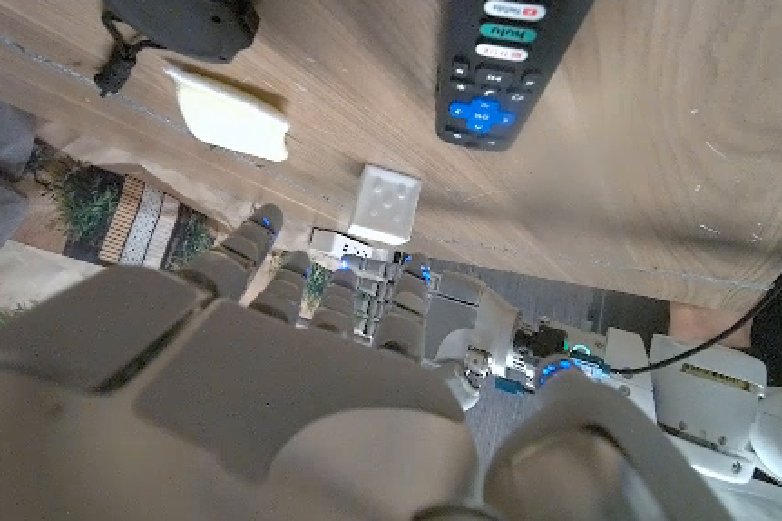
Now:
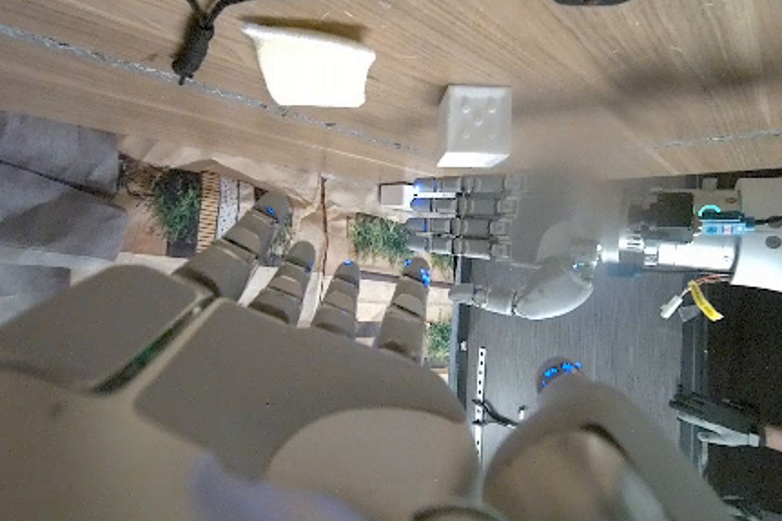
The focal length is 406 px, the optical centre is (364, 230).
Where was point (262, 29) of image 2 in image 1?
[183, 75]
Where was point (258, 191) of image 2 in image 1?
[183, 208]
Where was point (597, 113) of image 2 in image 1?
[498, 219]
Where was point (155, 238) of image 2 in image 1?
[53, 233]
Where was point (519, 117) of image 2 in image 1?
[433, 206]
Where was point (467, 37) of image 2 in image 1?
[377, 131]
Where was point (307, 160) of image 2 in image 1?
[243, 190]
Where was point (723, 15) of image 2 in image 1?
[581, 173]
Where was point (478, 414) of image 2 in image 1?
hidden
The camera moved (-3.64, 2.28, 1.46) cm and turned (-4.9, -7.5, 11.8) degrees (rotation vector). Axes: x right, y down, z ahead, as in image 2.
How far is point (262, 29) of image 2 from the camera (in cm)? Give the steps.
In image 1: (183, 75)
Lens distortion: small, but non-square pixels can throw off triangulation
Estimated depth ≈ 24.9 cm
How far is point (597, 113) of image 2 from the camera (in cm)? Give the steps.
In image 1: (498, 219)
Lens distortion: small, but non-square pixels can throw off triangulation
Estimated depth ≈ 38.9 cm
